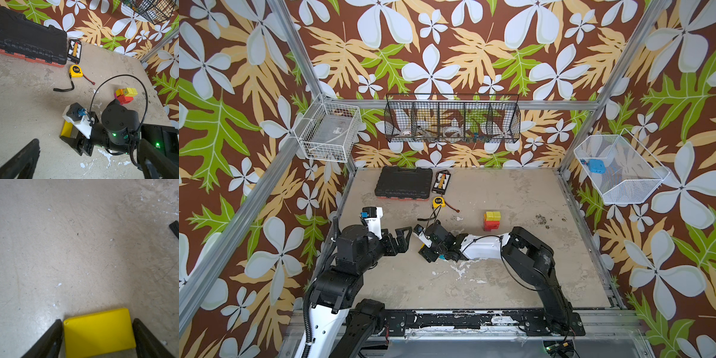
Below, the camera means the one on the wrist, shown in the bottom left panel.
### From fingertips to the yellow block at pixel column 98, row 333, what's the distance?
Close to 1.0 centimeters.

